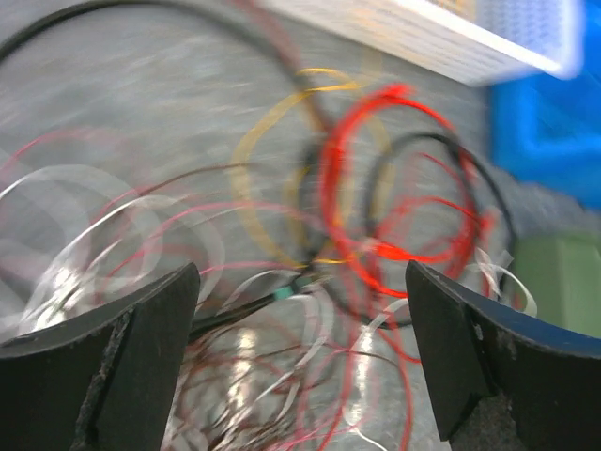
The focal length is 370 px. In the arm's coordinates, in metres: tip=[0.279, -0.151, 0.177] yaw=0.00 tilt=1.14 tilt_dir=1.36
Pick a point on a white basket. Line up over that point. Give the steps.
White basket: pixel (472, 41)
Where the gripper would land: (220, 289)
Error right in the picture ~ 0.191 m
Error up in the picture ~ 0.215 m
Picture right, in the arm's axes = (cos(yaw), sin(yaw)) = (cos(0.00), sin(0.00)) = (1.000, 0.000)
Picture up, in the arm's axes = (-sin(yaw), cos(yaw)) = (0.000, 1.000)
Move = error right * picture right + error up * picture up = 0.191 * (1.000, 0.000) + 0.215 * (0.000, 1.000) = (0.191, 0.215) m
Target = tip + move = (0.279, -0.151) + (0.191, 0.215) = (0.470, 0.064) m
Length of the move = sqrt(0.191**2 + 0.215**2) = 0.288 m
Lined up before the move (within 0.02 m)? 0.288 >= 0.02, so no
